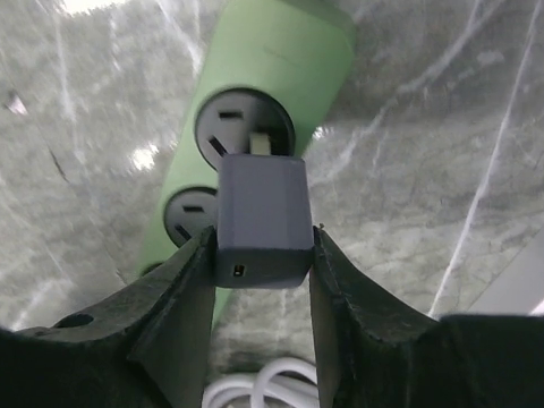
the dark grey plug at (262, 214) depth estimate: 13 cm
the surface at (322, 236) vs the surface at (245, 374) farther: the surface at (245, 374)
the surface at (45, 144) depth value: 21 cm
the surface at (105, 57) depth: 18 cm
